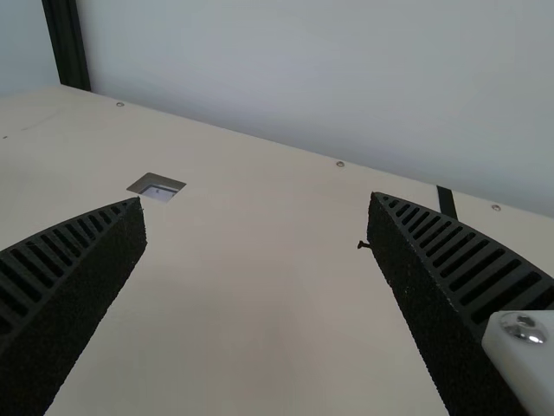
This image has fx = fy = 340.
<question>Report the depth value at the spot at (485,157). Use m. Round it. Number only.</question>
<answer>0.57</answer>
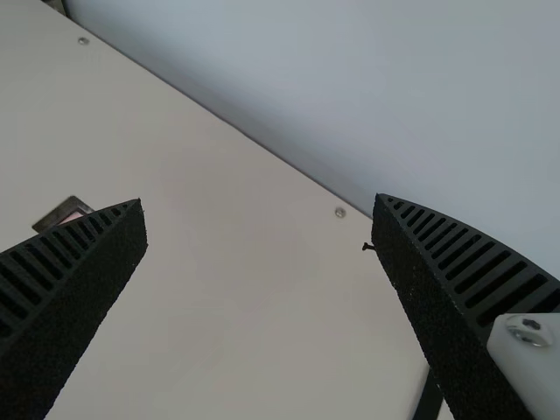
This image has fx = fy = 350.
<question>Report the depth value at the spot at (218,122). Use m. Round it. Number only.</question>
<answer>0.47</answer>
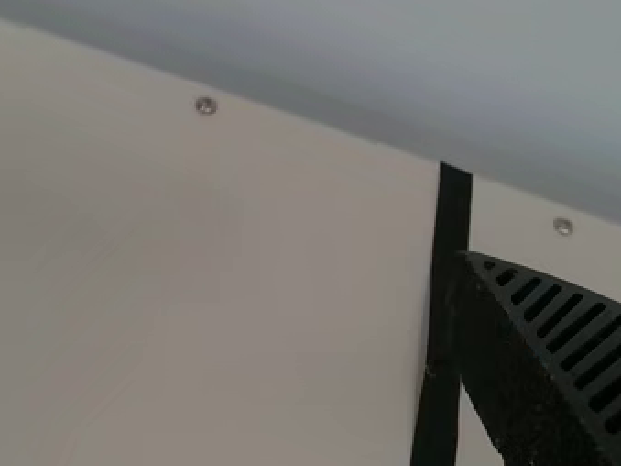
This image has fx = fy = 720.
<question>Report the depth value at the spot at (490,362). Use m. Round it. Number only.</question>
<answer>0.11</answer>
